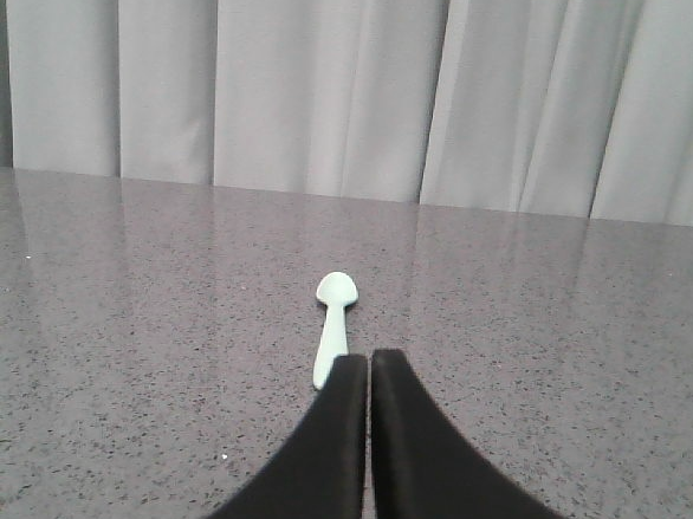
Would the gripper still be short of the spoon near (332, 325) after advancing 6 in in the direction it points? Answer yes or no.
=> Yes
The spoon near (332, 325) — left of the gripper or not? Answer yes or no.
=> Yes
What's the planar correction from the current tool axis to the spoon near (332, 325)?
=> Left 0.7 in and down 5.1 in
